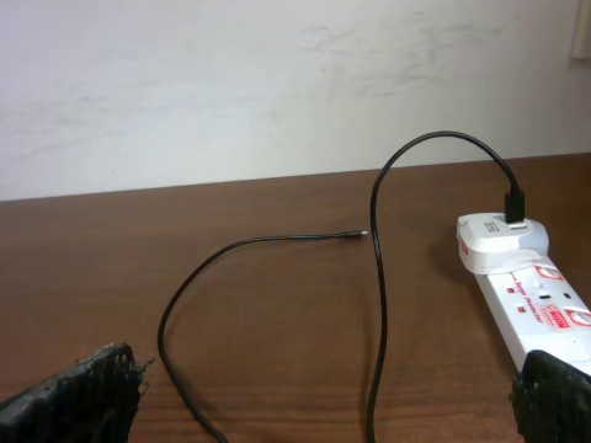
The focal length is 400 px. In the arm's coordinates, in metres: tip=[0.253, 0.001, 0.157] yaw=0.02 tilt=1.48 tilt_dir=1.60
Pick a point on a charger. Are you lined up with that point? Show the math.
Charger: at (381, 283)
Where the gripper would land if it went straight down: below the image
Offset right in the image ~ 0.029 m
Offset up in the image ~ 0.239 m
Image right, in the arm's axes = (cos(yaw), sin(yaw)) = (cos(0.02), sin(0.02)) = (1.000, 0.020)
Image up, in the arm's axes = (-sin(yaw), cos(yaw)) = (-0.020, 1.000)
Move = offset right * image right + offset up * image up = 0.029 * (1.000, 0.020) + 0.239 * (-0.020, 1.000) = (0.024, 0.240) m
Goal = tip + move = (0.253, 0.001) + (0.024, 0.240) = (0.277, 0.241) m
Distance to move = sqrt(0.024**2 + 0.240**2) = 0.241 m
Lined up (within 0.02 m)? 0.241 >= 0.02, so no
